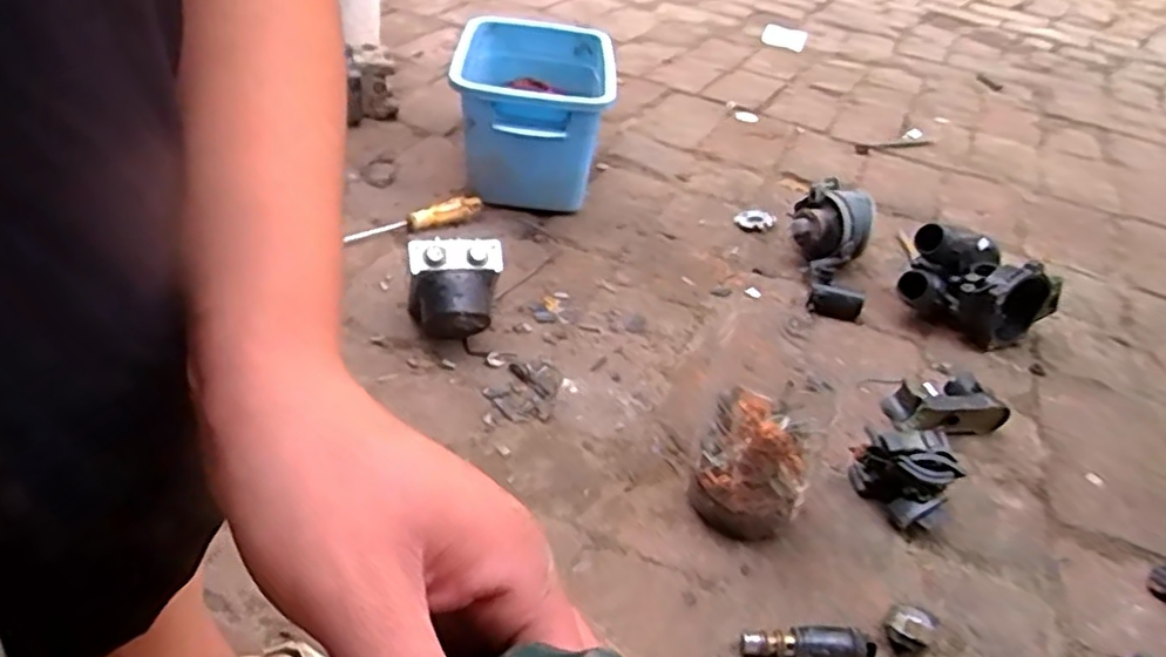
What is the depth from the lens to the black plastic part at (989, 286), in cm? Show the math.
Opposite edges: (898, 234), (1053, 313)
Physical size parallel to the image plane ~ 19.5 cm
Size in the image = sqrt((1053 - 898)**2 + (313 - 234)**2) = 174 px
Focal length ~ 770 px
Depth = focal length * physical size / size in the image = 770 * 19.5 / 174 = 86.3 cm
